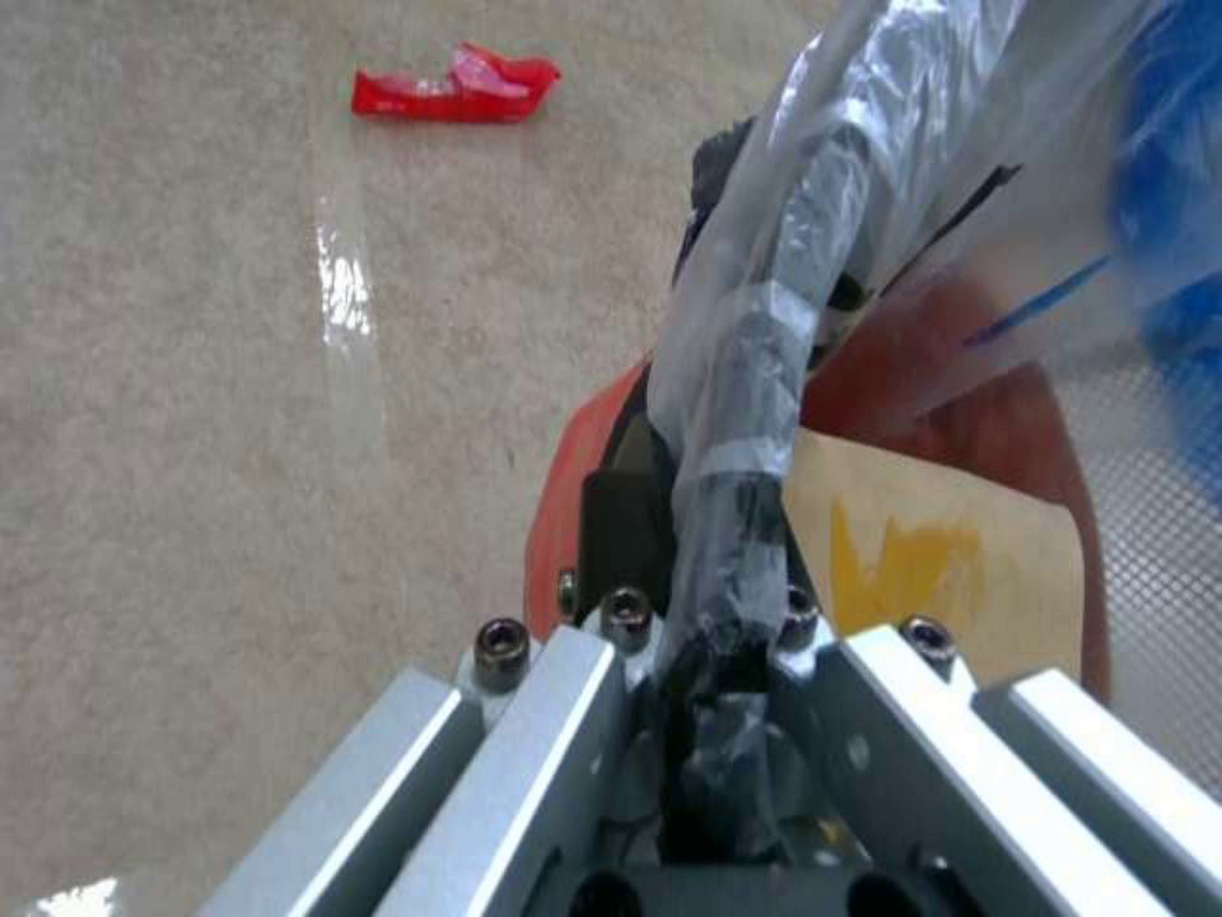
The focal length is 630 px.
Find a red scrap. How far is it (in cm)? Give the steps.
Pixel: (453, 85)
Edges: (354, 83), (554, 83)
Size in pixels = 554 - 354 = 200 px
Actual size: about 21.8 cm
Depth = focal length * actual size / size in pixels = 630 * 21.8 / 200 = 68.7 cm
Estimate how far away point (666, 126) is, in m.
0.82
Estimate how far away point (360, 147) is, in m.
0.60
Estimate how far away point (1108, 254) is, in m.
0.16
